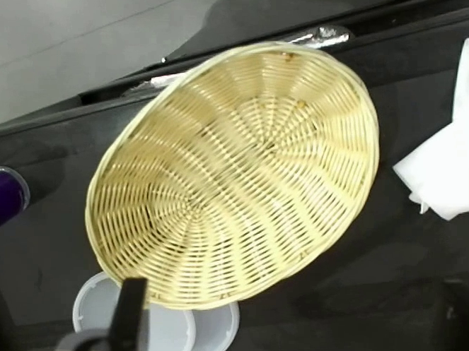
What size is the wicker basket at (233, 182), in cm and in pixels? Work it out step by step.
True size ≈ 23.9 cm
Opposite edges: (111, 275), (359, 79)
Apparent size = √((359 − 111)² + (275 − 79)²) = 316 px
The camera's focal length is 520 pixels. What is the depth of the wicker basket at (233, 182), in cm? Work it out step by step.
Distance = focal length × true size ÷ apparent size = 520 × 23.9 ÷ 316 = 39.3 cm
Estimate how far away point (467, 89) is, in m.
0.360
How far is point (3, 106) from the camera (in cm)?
135.3
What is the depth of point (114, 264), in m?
0.428
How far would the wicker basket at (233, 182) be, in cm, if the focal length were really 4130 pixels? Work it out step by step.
Distance = focal length × true size ÷ apparent size = 4130 × 23.9 ÷ 316 = 312.4 cm
